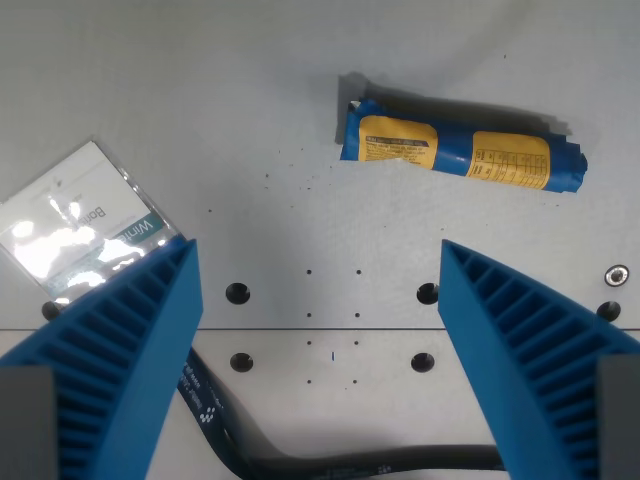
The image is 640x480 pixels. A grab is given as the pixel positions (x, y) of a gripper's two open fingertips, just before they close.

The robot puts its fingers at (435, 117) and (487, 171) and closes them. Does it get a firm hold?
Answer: No

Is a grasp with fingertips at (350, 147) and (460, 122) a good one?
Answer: No

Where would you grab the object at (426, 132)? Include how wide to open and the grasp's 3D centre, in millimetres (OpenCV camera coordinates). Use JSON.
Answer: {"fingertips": [[452, 183], [472, 105]], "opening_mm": 53, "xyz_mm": [91, -66, 396]}

